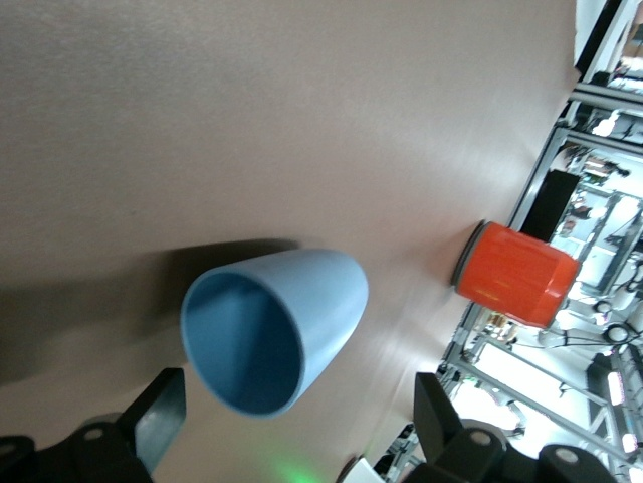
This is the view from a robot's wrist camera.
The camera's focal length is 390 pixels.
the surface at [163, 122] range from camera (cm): 15
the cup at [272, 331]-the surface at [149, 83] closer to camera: surface at [149, 83]
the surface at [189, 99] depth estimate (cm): 16
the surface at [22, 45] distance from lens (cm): 11
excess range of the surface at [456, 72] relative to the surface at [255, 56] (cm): 21
